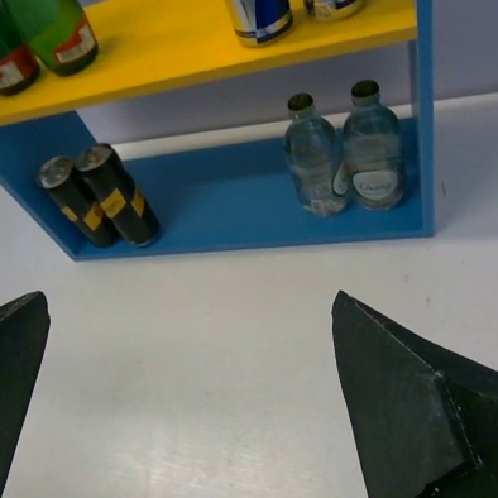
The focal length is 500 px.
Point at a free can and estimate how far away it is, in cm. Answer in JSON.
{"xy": [100, 166], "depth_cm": 61.3}
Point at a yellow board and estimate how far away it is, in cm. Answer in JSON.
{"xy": [164, 36], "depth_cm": 49.3}
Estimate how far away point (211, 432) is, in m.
0.526
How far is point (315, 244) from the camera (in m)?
0.618
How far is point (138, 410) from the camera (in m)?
0.569
